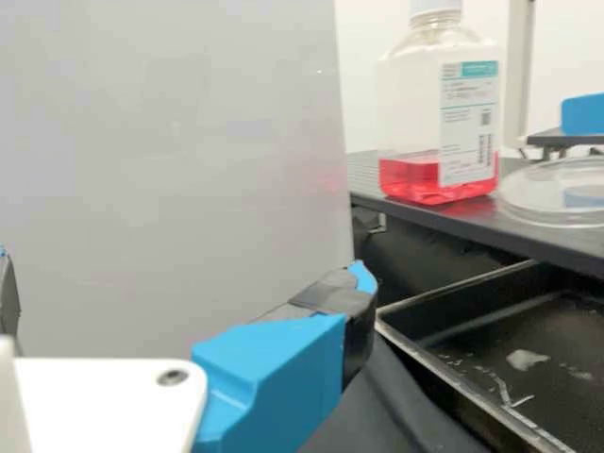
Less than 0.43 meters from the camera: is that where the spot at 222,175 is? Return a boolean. True
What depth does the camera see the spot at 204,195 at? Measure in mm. It's roughly 281 millimeters from the lens.
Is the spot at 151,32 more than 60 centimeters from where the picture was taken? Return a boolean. False
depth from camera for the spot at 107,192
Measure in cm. Somewhere near 25.6 centimeters.
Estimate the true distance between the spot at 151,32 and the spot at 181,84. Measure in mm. It's about 32 millimeters.
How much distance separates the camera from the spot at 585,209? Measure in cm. The spot at 585,209 sits about 27.5 centimeters away.
